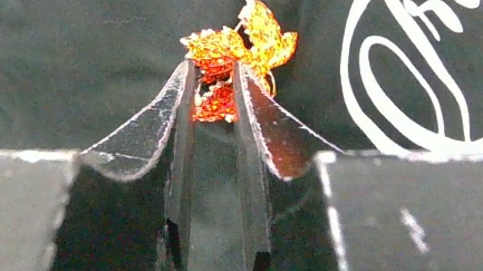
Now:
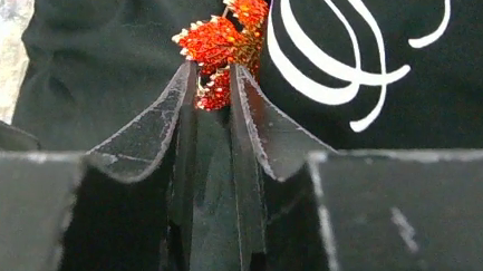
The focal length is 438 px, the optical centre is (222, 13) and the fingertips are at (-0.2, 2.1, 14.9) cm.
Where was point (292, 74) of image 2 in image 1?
[374, 134]
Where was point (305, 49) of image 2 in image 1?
[387, 114]
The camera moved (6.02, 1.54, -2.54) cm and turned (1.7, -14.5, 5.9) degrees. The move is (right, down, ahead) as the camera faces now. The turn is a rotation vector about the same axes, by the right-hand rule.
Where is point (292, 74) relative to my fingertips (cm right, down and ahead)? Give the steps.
Same point in image 1: (374, 134)
Lens distortion: small
Corrected for the turn = (374, 134) rotated by (-1.7, 14.5, -5.9) degrees = (530, 141)
Parallax in x = 530 - 292 = 238 px
Pixels from centre = 530 - 222 = 308 px
Depth = (focal length · move right - pixels from centre · move ahead) / parallax = (438 · 6.02 - 308 · (-2.54)) / 238 = (2636.76 - (-782.32)) / 238 = 3419.08 / 238 = 14.4 cm
Right of the camera = (x - centre x) · depth / focal length = (292 - 222) · 14.4 / 438 = 2.3 cm
Down from the camera = (y - centre y) · depth / focal length = (74 - 13) · 14.4 / 438 = 2.0 cm
From the fingertips = (right, down, depth) - fingertips = (2.3, 2.0, 14.4) - (-0.2, 2.1, 14.9) = (2.5, -0.1, -0.5) cm
Between the fingers? maybe
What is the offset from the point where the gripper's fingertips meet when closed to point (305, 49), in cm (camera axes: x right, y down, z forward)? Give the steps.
Same point in image 1: (387, 114)
Lens distortion: small
Corrected for the turn = (387, 114) rotated by (-1.7, 14.5, -5.9) degrees = (545, 117)
Parallax in x = 545 - 305 = 240 px
Pixels from centre = 545 - 222 = 323 px
Depth = (focal length · move right - pixels from centre · move ahead) / parallax = (438 · 6.02 - 323 · (-2.54)) / 240 = (2636.76 - (-820.42)) / 240 = 3457.18 / 240 = 14.4 cm
Right of the camera = (x - centre x) · depth / focal length = (305 - 222) · 14.4 / 438 = 2.7 cm
Down from the camera = (y - centre y) · depth / focal length = (49 - 13) · 14.4 / 438 = 1.2 cm
From the fingertips = (right, down, depth) - fingertips = (2.7, 1.2, 14.4) - (-0.2, 2.1, 14.9) = (2.9, -0.9, -0.5) cm
Between the fingers? maybe
